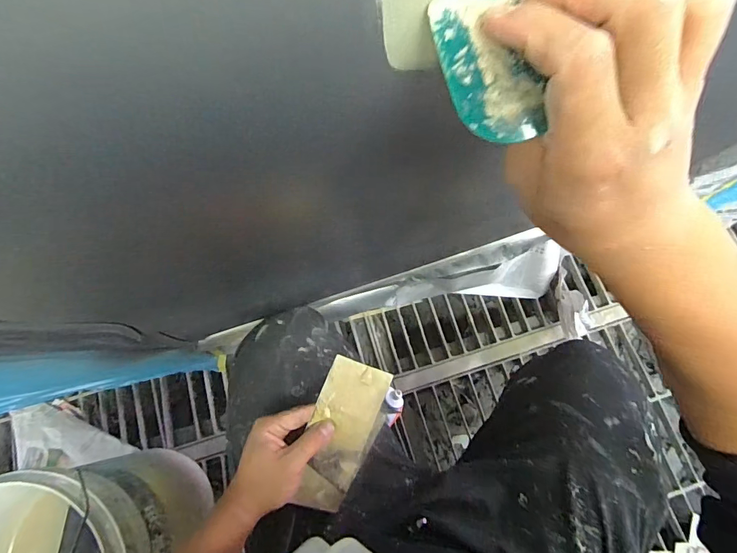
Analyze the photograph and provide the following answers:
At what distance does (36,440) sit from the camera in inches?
33.21

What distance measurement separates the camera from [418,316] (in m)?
0.933

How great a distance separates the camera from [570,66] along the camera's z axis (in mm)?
144

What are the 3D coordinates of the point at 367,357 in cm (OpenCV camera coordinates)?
(-0.1, 18.4, 91.7)

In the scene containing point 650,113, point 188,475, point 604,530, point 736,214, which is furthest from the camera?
point 736,214

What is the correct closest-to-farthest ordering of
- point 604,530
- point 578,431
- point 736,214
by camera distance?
1. point 604,530
2. point 578,431
3. point 736,214

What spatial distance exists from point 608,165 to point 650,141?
18mm

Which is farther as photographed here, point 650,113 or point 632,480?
point 632,480

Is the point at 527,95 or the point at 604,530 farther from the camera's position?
the point at 604,530

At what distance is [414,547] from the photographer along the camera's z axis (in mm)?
493

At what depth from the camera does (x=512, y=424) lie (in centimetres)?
58.2

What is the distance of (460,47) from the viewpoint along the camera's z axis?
0.171 m

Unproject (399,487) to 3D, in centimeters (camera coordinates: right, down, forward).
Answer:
(4.0, 27.0, 52.4)

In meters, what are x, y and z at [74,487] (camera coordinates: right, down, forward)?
(-0.394, 0.282, 0.552)

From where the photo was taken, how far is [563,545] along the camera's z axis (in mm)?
470

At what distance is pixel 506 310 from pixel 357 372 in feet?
1.883

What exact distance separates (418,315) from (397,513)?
47.7 centimetres

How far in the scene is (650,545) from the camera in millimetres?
476

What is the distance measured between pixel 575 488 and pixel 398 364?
1.528 ft

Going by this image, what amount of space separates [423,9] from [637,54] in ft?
0.285

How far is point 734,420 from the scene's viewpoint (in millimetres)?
247

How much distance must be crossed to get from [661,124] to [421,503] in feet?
1.648

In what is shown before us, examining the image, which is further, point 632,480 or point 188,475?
point 188,475
